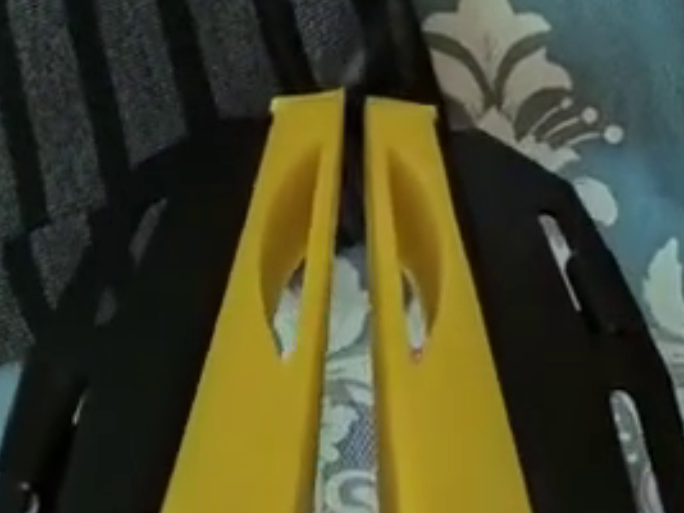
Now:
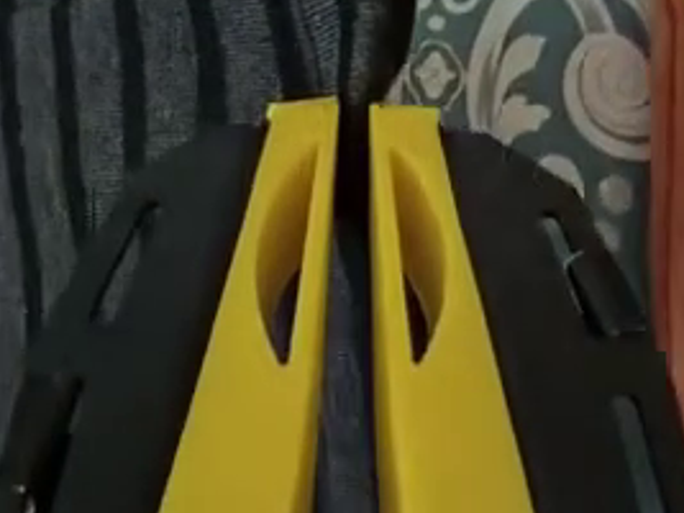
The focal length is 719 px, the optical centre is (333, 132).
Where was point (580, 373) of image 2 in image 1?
on the gripper
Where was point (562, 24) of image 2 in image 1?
out of view
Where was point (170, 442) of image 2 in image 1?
on the gripper
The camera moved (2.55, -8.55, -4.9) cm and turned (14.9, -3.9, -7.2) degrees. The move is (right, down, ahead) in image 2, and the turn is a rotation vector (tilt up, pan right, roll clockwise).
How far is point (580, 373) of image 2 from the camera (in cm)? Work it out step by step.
In image 1: it moves with the camera, so can't triangulate
Depth by eye ≈ 7.5 cm
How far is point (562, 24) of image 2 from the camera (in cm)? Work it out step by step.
In image 1: out of view, so can't triangulate
Depth by eye ≈ 29.7 cm
